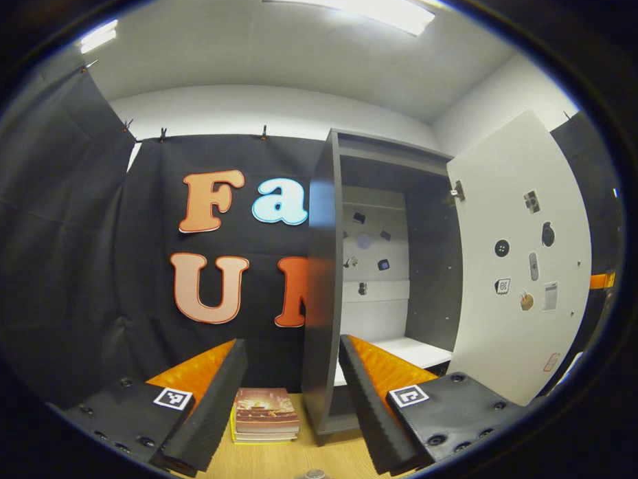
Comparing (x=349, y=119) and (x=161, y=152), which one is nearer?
(x=161, y=152)

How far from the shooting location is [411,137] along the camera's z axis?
177.6cm

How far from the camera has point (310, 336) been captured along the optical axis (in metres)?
0.57

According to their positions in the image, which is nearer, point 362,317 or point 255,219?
point 362,317

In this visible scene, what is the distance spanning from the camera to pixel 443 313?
1.678 ft

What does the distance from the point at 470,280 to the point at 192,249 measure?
0.89 m

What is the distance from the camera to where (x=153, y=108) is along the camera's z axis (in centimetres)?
122.4

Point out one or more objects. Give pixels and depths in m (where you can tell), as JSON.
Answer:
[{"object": "cabinet", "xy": [326, 278], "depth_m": 0.465}, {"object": "bottle", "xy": [314, 477]}]

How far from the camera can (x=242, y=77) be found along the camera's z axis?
1.42m

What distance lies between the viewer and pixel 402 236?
73.8 centimetres

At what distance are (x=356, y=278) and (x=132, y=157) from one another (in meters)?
1.20

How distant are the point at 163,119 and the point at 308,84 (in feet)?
4.49

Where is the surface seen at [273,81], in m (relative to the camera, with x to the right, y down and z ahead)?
(-0.361, -1.695, 1.520)

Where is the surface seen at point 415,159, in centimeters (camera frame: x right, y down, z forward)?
(27.0, -24.4, 52.0)

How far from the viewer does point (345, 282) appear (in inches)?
25.73

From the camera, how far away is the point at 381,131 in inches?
66.85

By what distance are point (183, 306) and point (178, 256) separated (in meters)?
0.22

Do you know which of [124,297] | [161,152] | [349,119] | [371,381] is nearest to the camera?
[371,381]
